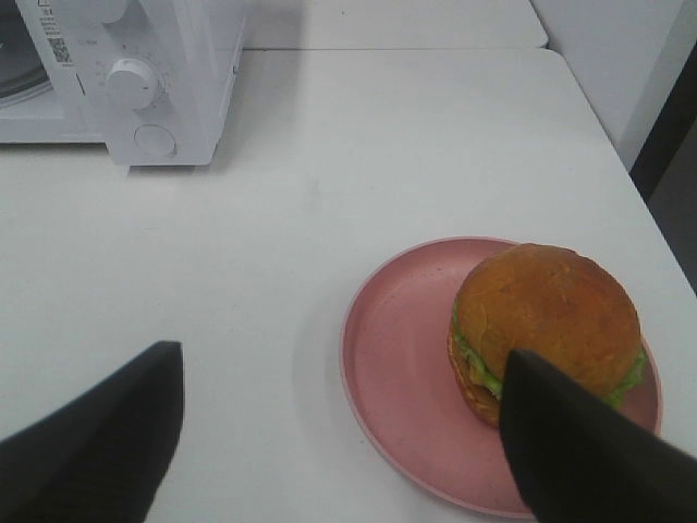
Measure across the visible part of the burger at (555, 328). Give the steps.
Physical size ≈ 10.3 cm
Opposite edges: (448, 344), (637, 316)
Size in pixels = √((637 - 448)² + (344 - 316)²) = 191 px
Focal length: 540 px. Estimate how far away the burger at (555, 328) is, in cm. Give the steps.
Distance = focal length · physical size / size in pixels = 540 · 10.3 / 191 = 29.1 cm
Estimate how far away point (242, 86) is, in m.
0.65
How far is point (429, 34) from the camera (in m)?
0.70
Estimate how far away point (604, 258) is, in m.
0.44
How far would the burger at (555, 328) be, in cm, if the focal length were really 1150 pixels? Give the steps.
Distance = focal length · physical size / size in pixels = 1150 · 10.3 / 191 = 62.0 cm
